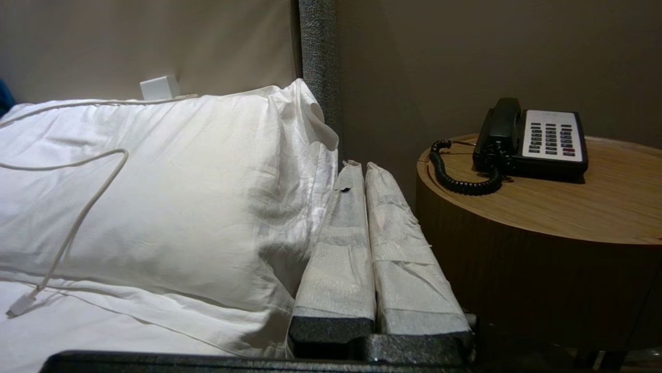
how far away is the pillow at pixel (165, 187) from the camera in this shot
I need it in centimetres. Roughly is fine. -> 37 centimetres.
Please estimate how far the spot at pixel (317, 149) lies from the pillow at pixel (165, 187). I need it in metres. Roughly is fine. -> 0.23 metres.
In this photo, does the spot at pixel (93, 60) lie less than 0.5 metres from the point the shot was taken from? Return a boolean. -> False
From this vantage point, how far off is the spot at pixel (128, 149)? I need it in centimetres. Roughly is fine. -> 45 centimetres.
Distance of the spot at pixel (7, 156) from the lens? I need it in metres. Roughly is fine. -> 0.48 metres.
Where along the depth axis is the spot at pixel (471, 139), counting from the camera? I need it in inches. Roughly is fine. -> 26 inches.
